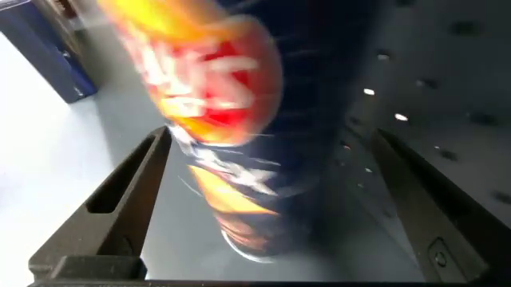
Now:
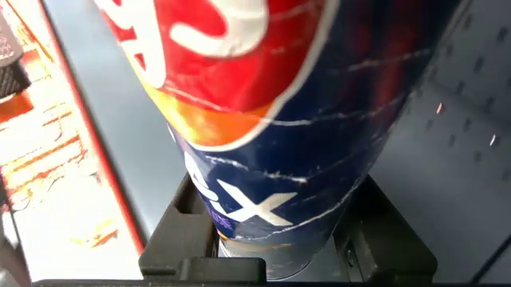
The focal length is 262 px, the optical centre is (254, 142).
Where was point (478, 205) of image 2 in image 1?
out of view
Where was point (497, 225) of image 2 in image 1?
out of view
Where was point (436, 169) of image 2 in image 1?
[362, 249]
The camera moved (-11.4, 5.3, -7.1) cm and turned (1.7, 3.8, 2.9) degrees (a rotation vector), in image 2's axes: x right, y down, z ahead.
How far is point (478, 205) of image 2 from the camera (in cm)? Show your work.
Match in image 1: out of view, so can't triangulate
Depth by eye ≈ 24.1 cm
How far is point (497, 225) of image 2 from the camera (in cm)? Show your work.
Match in image 1: out of view, so can't triangulate
Depth by eye ≈ 23.2 cm
